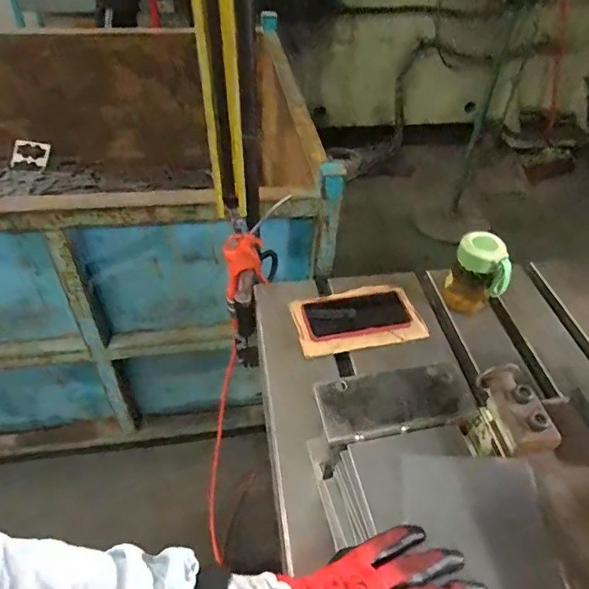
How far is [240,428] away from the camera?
1.64 m

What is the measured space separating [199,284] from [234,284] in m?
0.38

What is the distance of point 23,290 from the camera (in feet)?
3.62

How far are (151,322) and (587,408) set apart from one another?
3.390 ft

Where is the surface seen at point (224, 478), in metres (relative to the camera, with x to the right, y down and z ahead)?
(-0.242, 0.635, 1.670)

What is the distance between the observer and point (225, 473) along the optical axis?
1669mm

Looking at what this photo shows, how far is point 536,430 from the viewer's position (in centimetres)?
45.4

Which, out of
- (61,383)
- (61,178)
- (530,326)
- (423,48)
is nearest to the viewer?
(530,326)

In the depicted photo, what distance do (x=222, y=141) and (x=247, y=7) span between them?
0.18 m

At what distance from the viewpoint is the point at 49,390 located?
52.94 inches

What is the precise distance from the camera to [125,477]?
1629 mm

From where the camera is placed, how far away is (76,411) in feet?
4.84

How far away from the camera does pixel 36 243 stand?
38.87 inches

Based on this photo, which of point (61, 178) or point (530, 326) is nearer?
point (530, 326)

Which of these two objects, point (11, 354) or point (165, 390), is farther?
point (165, 390)

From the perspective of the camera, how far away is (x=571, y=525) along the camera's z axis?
0.43 metres

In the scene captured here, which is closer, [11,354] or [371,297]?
[371,297]

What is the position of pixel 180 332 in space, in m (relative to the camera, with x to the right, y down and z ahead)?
(-0.304, 0.102, 1.288)

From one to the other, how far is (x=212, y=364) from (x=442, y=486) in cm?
102.2

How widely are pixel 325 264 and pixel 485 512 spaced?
2.448ft

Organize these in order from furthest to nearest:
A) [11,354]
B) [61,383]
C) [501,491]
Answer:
[61,383] > [11,354] > [501,491]

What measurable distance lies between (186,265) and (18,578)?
933mm

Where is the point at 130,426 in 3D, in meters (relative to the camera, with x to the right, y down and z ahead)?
(-0.537, 0.431, 1.578)
